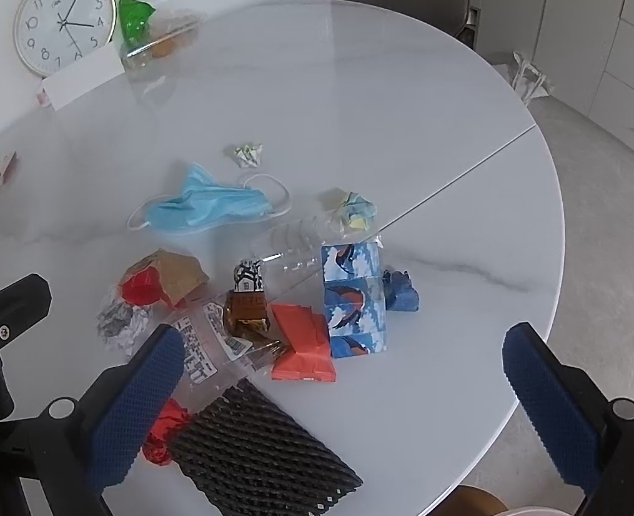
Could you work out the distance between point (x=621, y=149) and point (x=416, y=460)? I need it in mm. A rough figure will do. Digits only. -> 1953
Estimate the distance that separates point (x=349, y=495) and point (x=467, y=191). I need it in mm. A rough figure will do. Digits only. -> 346
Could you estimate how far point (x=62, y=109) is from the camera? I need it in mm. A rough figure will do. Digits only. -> 680
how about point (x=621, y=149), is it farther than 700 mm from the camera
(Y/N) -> Y
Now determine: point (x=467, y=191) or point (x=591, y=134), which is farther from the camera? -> point (x=591, y=134)
